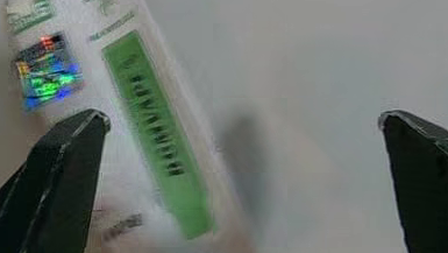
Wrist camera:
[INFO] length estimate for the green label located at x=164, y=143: 7.0 cm.
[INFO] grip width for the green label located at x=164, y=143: 1.4 cm.
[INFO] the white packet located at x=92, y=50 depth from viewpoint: 16.3 cm.
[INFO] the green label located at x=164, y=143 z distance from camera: 15.2 cm.
